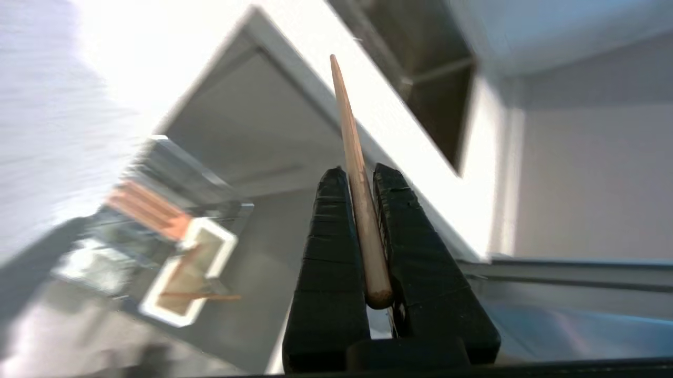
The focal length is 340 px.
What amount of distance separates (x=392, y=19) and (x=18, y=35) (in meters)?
0.804

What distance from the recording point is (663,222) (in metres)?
0.586

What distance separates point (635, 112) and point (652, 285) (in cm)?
41.8

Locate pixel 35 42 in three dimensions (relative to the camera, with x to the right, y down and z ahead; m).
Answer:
(-0.215, -0.109, 0.247)

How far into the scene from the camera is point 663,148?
2.132 ft

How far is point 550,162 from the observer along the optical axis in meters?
0.783

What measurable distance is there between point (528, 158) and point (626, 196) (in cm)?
22.2

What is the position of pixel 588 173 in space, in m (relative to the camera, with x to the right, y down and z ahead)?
(0.539, -0.041, 0.712)

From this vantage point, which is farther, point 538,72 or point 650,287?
point 538,72

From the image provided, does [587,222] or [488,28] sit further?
[488,28]

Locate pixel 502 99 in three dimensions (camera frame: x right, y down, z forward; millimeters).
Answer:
(486, -269, 976)

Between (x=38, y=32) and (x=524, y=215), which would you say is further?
(x=524, y=215)

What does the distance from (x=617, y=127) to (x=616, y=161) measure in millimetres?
93

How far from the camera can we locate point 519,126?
899mm

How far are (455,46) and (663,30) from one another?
0.461 m

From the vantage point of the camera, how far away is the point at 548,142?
2.677 feet

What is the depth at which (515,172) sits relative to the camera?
826mm

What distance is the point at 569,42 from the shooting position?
90.0cm

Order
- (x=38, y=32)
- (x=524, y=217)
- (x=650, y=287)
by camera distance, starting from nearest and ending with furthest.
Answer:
(x=38, y=32) < (x=650, y=287) < (x=524, y=217)

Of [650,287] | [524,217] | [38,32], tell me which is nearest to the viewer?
[38,32]

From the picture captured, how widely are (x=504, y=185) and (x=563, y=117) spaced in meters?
0.228

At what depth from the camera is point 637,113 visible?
28.23 inches

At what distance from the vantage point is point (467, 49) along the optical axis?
0.894 m
